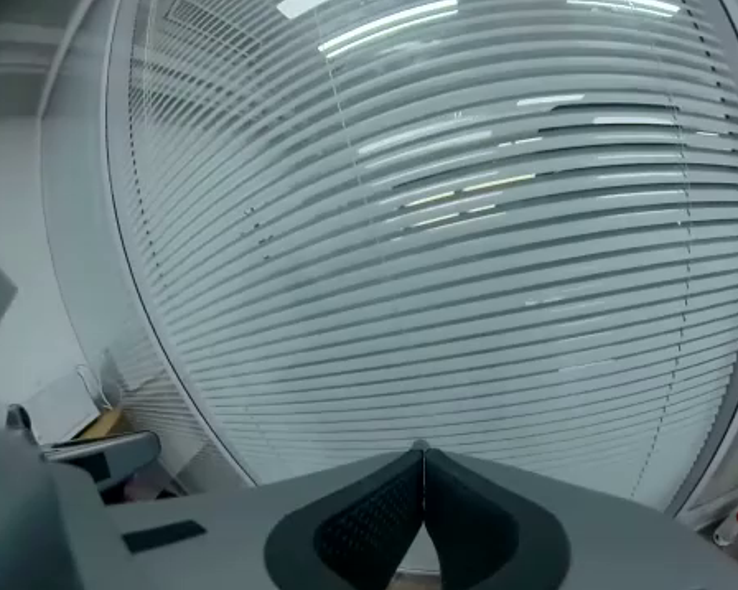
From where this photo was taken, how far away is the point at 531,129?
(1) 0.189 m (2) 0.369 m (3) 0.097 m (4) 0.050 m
1
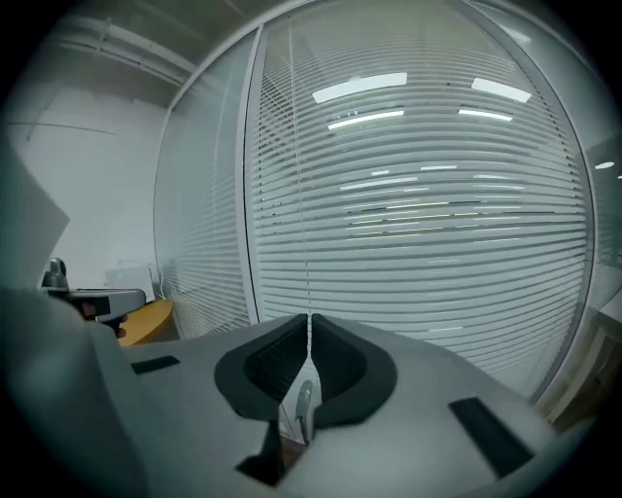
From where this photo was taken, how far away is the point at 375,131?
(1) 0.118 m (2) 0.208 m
2
